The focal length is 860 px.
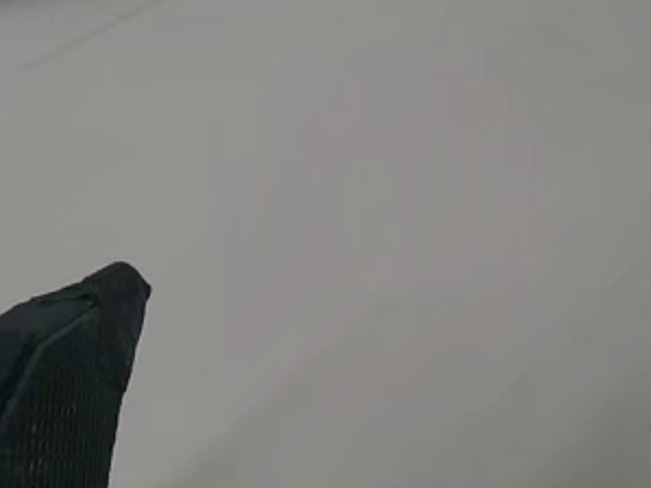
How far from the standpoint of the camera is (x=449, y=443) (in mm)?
176

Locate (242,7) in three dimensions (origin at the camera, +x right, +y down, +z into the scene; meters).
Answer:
(-0.028, -0.081, 0.292)

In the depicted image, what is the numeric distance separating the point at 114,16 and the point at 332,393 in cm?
16.9

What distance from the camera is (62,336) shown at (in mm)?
80

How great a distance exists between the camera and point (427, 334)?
0.644ft

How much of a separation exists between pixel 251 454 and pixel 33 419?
0.370ft

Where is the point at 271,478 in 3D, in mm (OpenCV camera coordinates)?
(-11, 48, 176)

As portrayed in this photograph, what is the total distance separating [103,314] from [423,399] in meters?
0.107

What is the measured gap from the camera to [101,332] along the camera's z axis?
91mm

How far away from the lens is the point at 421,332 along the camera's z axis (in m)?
0.197

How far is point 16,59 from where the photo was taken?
28.3 centimetres

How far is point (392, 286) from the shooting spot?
20.7cm

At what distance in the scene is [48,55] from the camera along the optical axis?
0.283 meters

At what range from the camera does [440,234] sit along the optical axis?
217 millimetres

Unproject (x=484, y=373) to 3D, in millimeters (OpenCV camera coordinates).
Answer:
(35, 28, 186)
